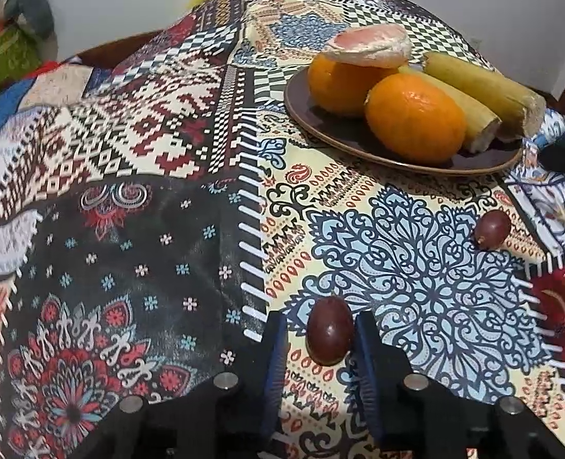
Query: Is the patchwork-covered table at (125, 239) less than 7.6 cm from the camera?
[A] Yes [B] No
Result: [B] No
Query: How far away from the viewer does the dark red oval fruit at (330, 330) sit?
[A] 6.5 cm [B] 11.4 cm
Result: [B] 11.4 cm
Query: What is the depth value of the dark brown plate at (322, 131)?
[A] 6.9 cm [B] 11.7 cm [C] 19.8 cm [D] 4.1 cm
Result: [C] 19.8 cm
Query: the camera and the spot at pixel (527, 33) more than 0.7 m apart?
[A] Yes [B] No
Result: [A] Yes
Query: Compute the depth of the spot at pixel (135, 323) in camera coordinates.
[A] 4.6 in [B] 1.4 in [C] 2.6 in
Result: [A] 4.6 in
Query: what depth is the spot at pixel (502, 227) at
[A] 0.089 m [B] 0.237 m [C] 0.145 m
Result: [C] 0.145 m
